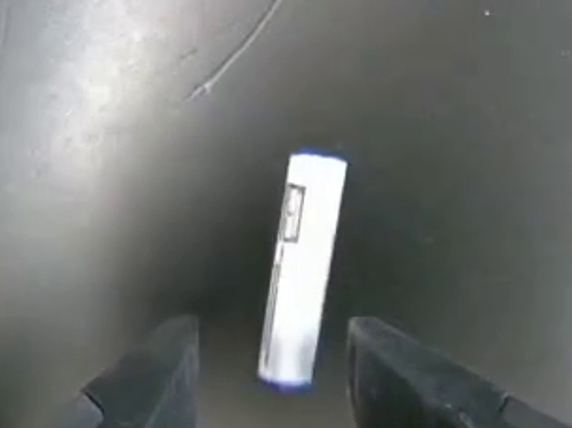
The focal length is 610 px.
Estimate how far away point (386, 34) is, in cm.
11.8
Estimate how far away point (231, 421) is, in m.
0.13
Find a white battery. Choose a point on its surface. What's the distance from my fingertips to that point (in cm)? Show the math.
Where the fingertips would meet: at (271, 345), depth: about 11.0 cm
White battery: at (302, 274), depth: about 12.4 cm
Ahead = object depth - fingertip depth = 12.4 - 11.0 = 1.4 cm
Right of the fingertips: about 0.8 cm
Down from the fingertips: about -1.2 cm
Total distance = sqrt(ahead^2 + right^2 + down^2) = sqrt(1.4^2 + 0.8^2 + (-1.2)^2) = 2.0 cm
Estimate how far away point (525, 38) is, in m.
0.12
